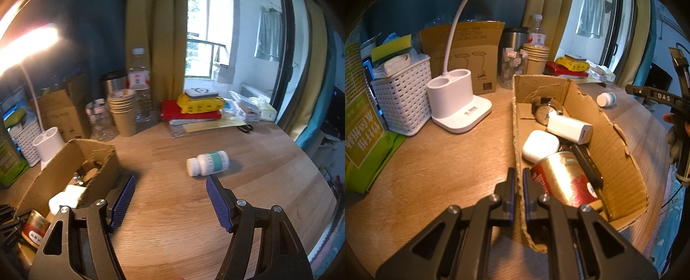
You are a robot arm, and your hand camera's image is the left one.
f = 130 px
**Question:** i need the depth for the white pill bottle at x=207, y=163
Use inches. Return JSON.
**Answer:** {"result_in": 9.2}

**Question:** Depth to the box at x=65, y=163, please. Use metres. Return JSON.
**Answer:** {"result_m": 0.215}

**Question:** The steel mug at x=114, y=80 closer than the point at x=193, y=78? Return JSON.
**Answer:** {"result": true}

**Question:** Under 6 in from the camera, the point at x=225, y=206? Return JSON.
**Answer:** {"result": true}

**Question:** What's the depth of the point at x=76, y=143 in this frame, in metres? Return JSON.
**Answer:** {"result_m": 0.244}

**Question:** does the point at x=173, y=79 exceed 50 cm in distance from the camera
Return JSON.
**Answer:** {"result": false}

